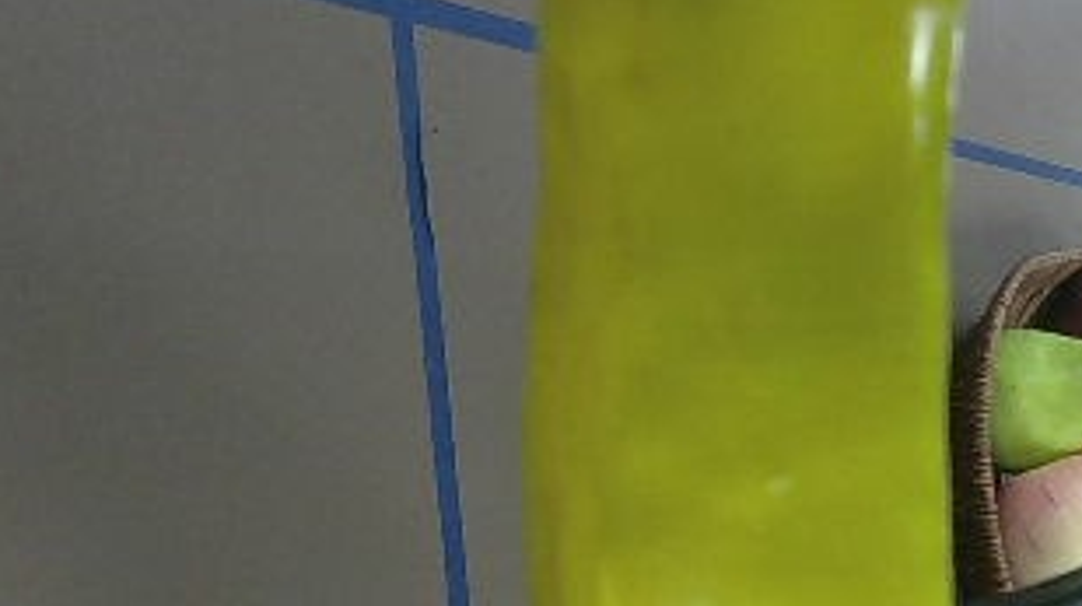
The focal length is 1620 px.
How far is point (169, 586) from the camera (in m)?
0.42
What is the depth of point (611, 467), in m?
0.13
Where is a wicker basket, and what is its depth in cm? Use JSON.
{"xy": [1034, 288], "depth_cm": 88.8}
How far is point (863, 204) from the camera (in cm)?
12.6
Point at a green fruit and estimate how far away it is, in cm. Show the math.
Location: (1059, 390)
Opposite edges: (1066, 338), (1066, 453)
Span in pixels = 453 - 338 = 115 px
True span: about 5.9 cm
Depth = focal length * true span / span in pixels = 1620 * 5.9 / 115 = 83.1 cm
